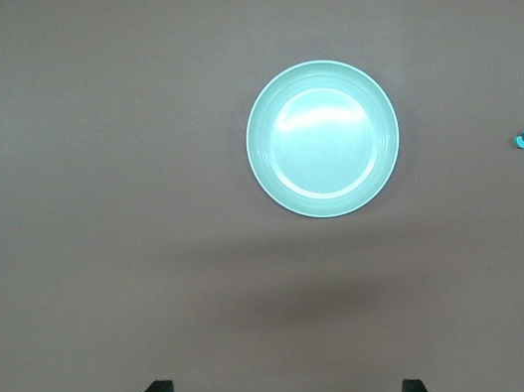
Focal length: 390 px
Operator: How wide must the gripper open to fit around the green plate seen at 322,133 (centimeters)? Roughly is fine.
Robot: about 20 centimeters
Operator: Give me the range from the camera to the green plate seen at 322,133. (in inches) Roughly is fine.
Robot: about 20 inches
